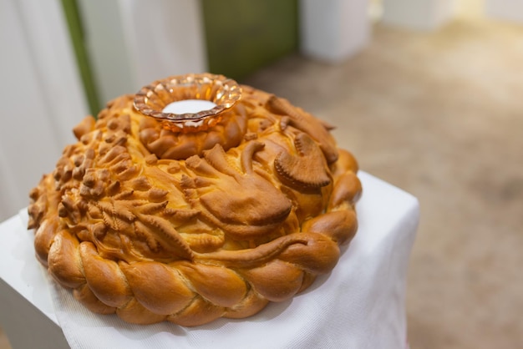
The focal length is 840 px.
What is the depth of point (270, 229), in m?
0.617
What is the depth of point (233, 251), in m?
0.610
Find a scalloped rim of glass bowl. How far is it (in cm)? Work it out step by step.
Location: (188, 91)
Endpoints: (134, 104), (241, 94)
Size in pixels = sqrt((241 - 134)**2 + (104 - 94)**2) = 107 px
Physical size ~ 9.0 cm
Depth = focal length * physical size / size in pixels = 840 * 9.0 / 107 = 70.7 cm
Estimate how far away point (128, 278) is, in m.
0.602
